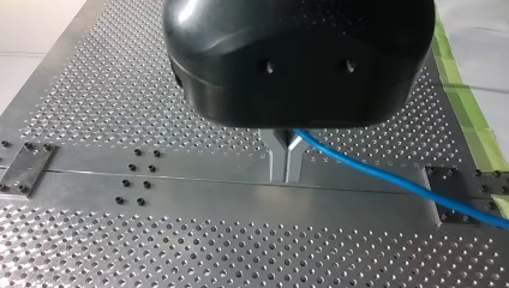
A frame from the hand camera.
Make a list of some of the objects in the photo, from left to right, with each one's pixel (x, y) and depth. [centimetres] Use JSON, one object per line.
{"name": "metal bracket plate", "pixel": [21, 178], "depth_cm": 53.4}
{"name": "green tape", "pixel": [483, 144], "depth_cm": 60.3}

